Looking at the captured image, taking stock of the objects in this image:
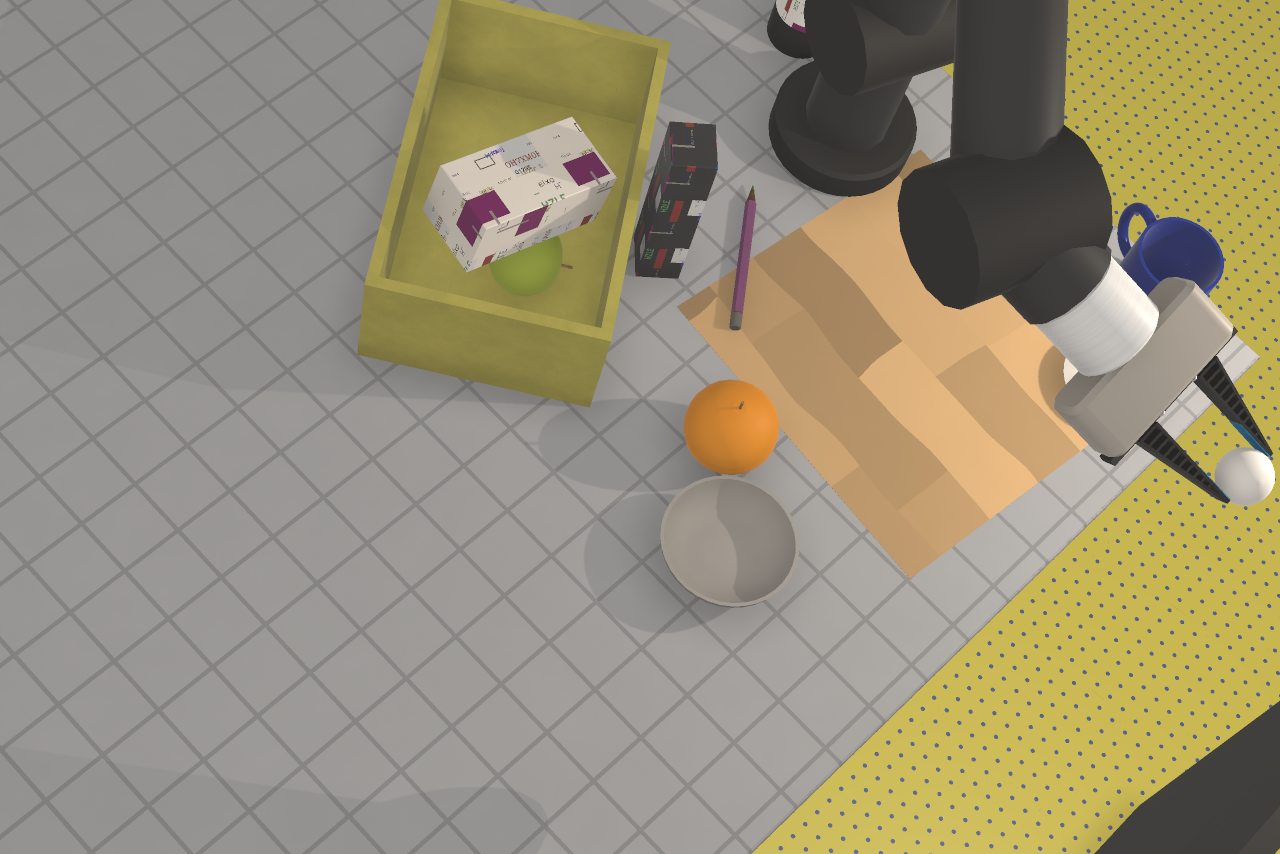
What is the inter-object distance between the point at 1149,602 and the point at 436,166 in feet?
4.23

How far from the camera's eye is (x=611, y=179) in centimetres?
177.9

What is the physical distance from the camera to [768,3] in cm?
203.6

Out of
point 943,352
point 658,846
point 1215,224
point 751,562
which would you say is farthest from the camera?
point 1215,224

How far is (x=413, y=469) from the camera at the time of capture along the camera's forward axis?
5.804 ft

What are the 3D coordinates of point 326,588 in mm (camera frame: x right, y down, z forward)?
(-249, 128, 1712)

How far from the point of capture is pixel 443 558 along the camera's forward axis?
1740mm

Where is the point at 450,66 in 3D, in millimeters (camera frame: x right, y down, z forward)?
(-169, -321, 1918)

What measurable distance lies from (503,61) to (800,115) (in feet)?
0.89

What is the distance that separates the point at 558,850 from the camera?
1651 millimetres

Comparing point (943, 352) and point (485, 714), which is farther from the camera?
point (943, 352)

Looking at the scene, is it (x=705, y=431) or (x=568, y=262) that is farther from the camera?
(x=568, y=262)

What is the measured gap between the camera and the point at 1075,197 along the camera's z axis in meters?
1.46

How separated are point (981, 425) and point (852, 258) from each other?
0.19 metres

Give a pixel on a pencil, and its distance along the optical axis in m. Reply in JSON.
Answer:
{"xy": [743, 262], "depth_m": 1.896}

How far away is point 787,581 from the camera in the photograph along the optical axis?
1.75 m

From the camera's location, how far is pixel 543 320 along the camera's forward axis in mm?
1712

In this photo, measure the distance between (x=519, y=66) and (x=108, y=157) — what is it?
1.194 ft

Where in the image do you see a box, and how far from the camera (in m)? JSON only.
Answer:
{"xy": [518, 193], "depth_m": 1.739}
